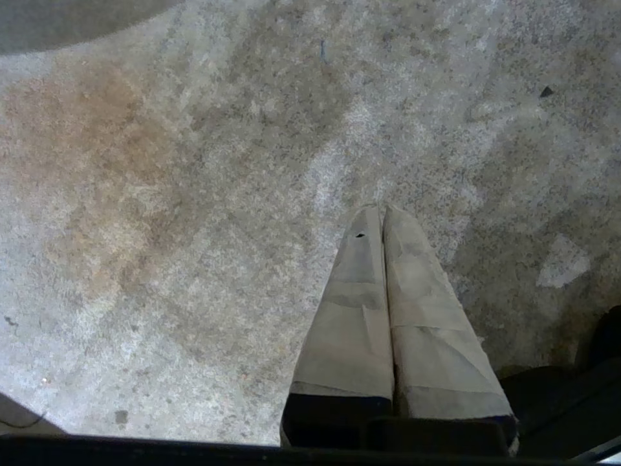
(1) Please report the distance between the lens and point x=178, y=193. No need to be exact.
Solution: 51cm
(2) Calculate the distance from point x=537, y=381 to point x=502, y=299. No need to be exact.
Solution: 10cm
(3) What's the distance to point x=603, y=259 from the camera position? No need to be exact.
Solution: 47cm
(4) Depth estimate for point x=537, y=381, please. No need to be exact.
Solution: 47cm
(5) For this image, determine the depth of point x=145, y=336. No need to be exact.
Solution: 55cm
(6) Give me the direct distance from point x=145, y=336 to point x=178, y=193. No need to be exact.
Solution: 19cm
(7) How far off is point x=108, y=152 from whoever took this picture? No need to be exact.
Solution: 51cm
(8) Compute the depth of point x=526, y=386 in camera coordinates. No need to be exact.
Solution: 47cm
